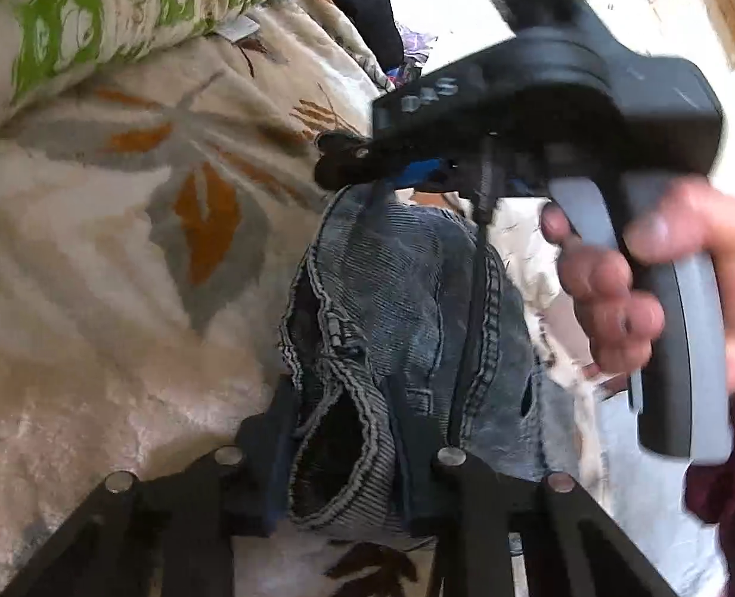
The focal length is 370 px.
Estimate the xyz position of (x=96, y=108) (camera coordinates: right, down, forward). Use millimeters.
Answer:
(-95, -68, 91)

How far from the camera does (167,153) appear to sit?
0.117 m

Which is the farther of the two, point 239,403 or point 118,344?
point 239,403

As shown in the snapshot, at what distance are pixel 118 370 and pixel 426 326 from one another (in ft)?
0.353

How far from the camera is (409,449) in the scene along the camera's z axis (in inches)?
3.26

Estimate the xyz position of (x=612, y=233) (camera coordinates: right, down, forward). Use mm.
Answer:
(83, -21, 102)

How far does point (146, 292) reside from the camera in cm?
8.8

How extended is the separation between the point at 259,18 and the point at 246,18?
3.2 cm

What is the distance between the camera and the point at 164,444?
73 mm

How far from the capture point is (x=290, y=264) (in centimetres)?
14.8

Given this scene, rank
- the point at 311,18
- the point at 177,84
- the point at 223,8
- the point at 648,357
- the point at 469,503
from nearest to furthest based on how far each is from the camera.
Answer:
the point at 469,503 < the point at 648,357 < the point at 177,84 < the point at 223,8 < the point at 311,18

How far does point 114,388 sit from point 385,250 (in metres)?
0.104

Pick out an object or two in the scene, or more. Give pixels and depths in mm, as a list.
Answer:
- cream leaf-print blanket (76,239): 72 mm

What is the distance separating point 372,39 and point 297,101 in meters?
0.230

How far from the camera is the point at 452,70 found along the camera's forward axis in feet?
0.300

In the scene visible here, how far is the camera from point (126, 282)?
8.3 centimetres

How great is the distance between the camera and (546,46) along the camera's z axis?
0.073 metres

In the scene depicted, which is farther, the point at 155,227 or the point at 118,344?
the point at 155,227
